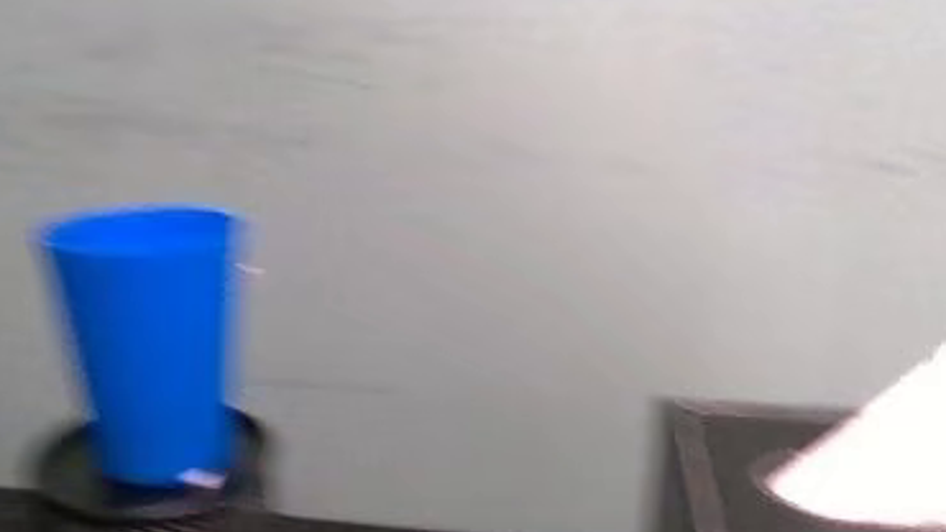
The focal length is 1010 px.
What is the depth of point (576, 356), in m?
0.706
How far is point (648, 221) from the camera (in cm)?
66.0
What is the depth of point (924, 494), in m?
0.313
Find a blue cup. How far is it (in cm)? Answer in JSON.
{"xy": [147, 292], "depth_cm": 29.5}
